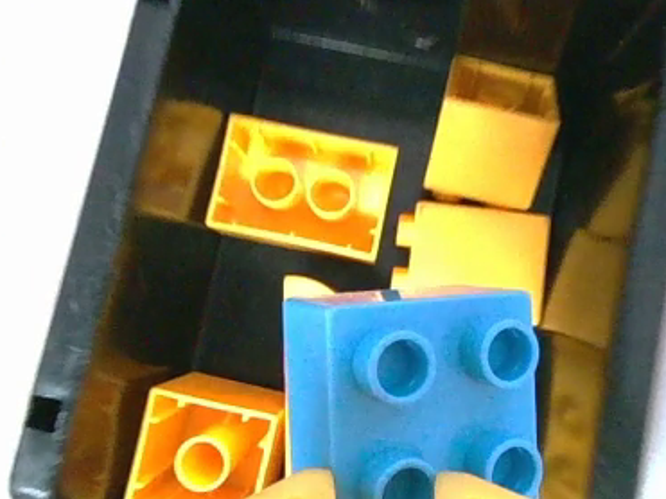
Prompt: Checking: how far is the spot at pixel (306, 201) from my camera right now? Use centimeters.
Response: It's about 19.7 cm away.

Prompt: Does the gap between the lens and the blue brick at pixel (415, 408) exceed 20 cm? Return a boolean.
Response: False

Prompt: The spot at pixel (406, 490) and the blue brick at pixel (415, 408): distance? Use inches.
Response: It's about 0.4 in.

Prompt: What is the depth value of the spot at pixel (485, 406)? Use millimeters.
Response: It's 98 mm away.

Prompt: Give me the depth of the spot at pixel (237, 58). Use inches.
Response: 7.8 in, roughly.

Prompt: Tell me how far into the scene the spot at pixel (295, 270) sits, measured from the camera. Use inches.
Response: The spot at pixel (295, 270) sits about 8.5 in away.

